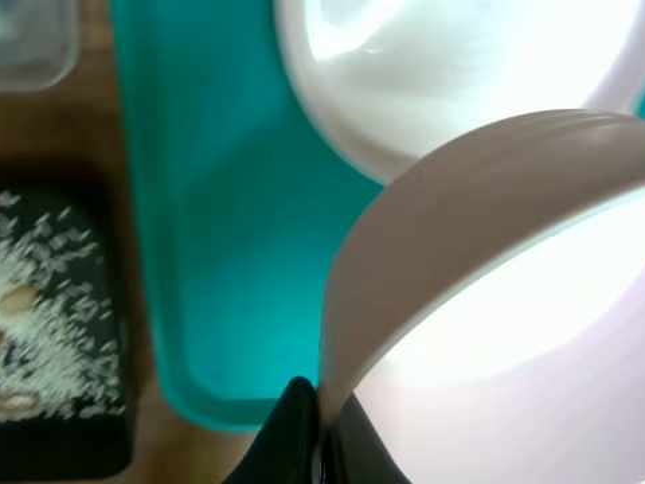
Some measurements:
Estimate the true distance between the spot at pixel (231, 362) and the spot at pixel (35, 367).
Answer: Around 12.1 centimetres.
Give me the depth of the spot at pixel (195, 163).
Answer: Around 22.7 centimetres.
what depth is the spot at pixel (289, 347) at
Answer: Around 28.5 centimetres.
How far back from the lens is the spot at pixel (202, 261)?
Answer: Around 25.2 centimetres.
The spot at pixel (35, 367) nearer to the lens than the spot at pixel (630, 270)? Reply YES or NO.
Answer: NO.
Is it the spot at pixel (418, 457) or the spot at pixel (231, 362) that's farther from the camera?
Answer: The spot at pixel (231, 362).
